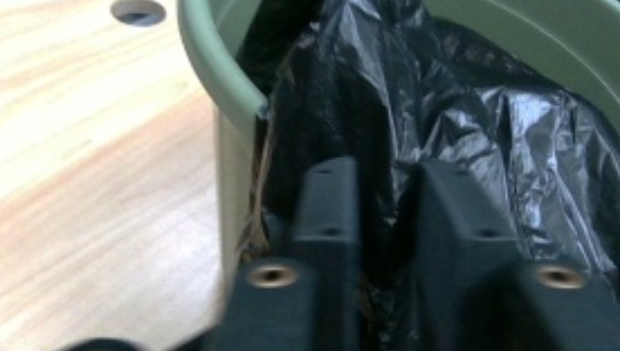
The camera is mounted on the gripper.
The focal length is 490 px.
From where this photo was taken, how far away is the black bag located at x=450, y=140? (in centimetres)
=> Approx. 12.7 cm.
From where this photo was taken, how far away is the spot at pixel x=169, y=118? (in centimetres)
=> Approx. 39.9 cm.
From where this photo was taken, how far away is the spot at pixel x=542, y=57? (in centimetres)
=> Approx. 25.7 cm.
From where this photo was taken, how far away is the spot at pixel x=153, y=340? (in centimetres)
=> Approx. 28.1 cm.
